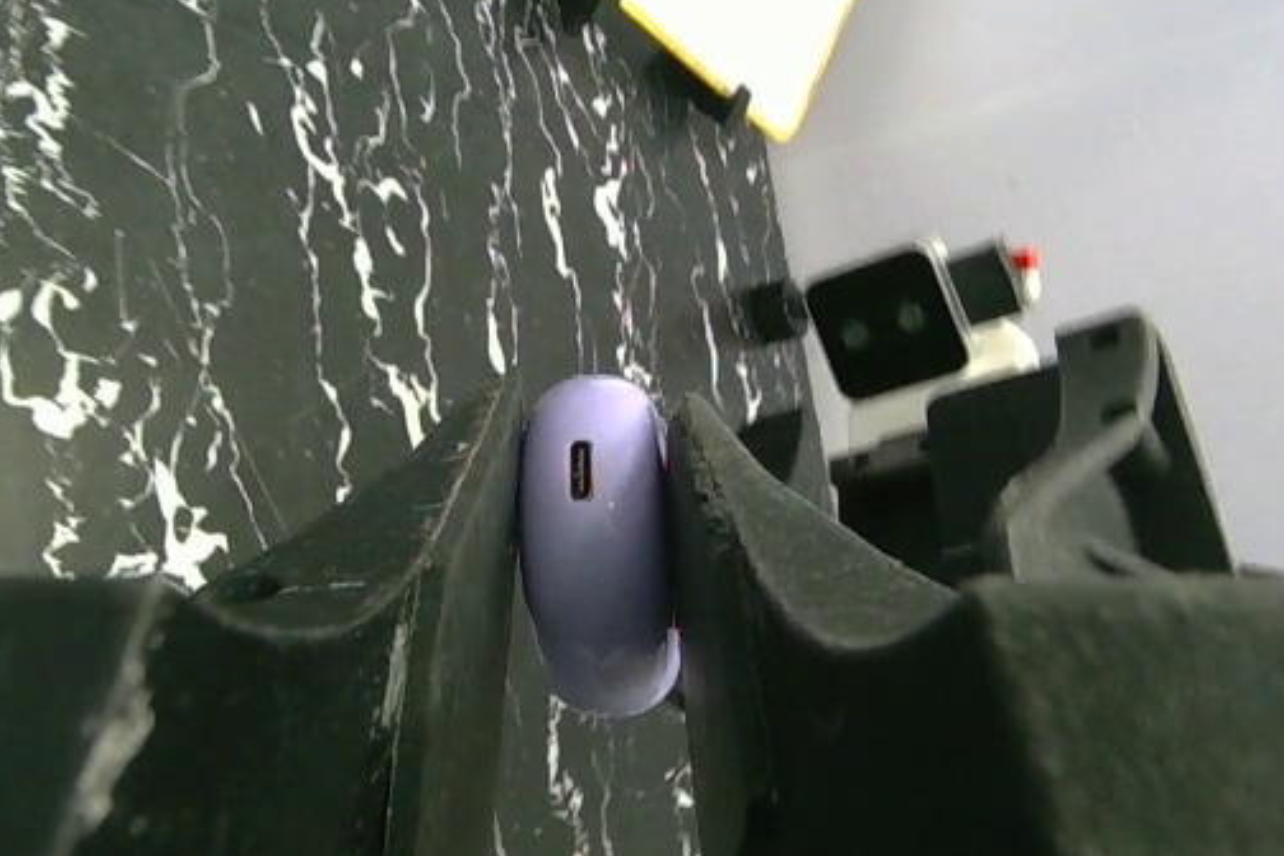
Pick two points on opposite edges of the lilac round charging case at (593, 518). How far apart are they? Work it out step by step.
True size ≈ 4.4 cm
Endpoints: (584, 378), (607, 713)
Apparent size = √((607 − 584)² + (713 − 378)²) = 336 px
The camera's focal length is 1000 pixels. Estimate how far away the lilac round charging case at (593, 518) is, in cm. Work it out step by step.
Depth = focal length × true size ÷ apparent size = 1000 × 4.4 ÷ 336 = 13.1 cm
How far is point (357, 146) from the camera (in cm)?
36.8
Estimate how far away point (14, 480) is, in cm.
23.9
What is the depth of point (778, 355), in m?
0.661
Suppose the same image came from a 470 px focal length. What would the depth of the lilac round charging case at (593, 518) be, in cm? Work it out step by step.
Depth = focal length × true size ÷ apparent size = 470 × 4.4 ÷ 336 = 6.2 cm
